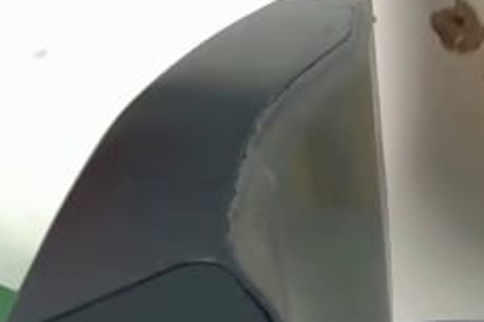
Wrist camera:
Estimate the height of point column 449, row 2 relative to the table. 0.0 cm.
